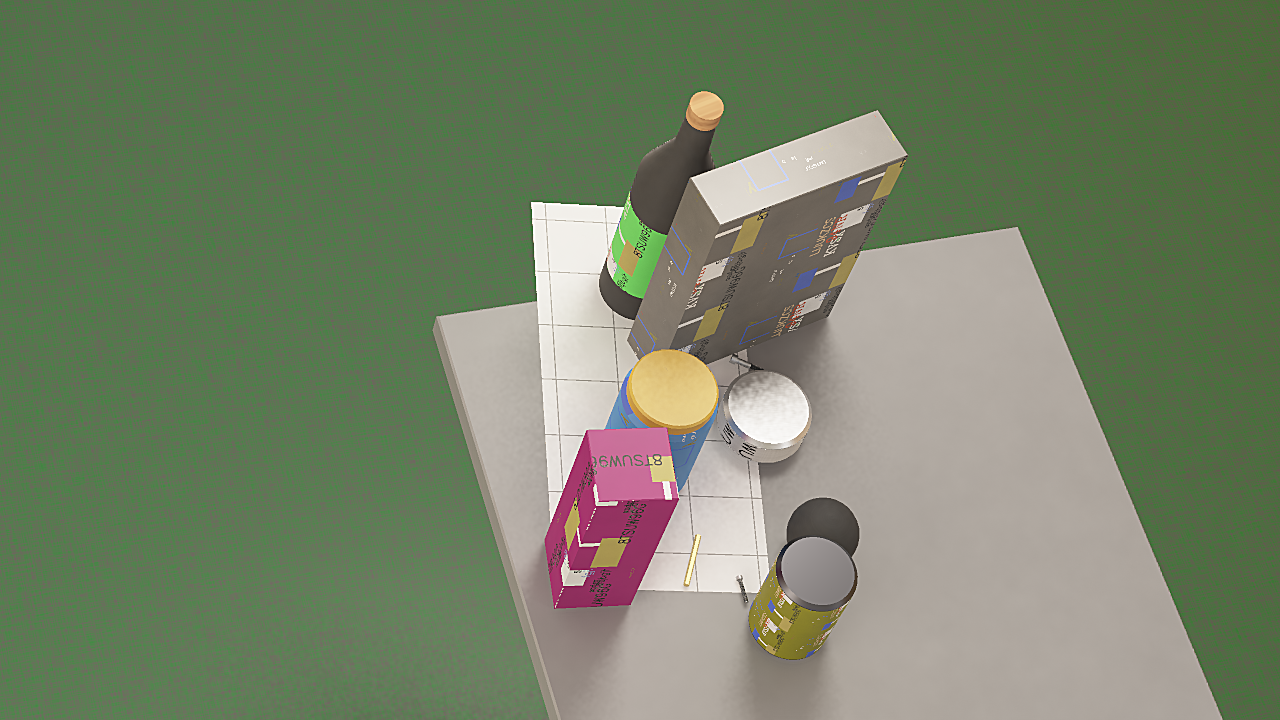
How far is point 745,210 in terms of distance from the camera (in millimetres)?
2442

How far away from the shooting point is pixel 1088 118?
390.8cm

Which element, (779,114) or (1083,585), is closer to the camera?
(1083,585)

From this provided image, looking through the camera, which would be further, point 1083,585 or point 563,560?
point 1083,585

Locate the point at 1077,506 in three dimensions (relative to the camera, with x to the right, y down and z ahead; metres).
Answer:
(0.416, 0.139, 2.690)

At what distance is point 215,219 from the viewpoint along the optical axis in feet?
11.611

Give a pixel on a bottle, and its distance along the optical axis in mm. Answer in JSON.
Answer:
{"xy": [657, 205], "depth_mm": 2538}

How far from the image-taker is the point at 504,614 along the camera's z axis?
10.967 ft

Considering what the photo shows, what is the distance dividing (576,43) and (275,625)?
0.958 meters

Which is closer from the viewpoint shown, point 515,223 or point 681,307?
point 681,307

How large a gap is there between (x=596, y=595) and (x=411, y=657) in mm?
824

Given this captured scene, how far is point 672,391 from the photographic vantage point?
98.07 inches

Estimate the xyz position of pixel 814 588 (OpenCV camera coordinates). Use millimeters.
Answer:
(152, 199, 2460)

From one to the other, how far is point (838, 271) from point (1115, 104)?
1.387m

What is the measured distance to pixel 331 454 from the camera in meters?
3.404

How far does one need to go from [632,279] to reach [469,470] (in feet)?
2.762

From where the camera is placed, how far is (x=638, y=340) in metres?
2.658

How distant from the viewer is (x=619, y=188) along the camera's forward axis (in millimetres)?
3688
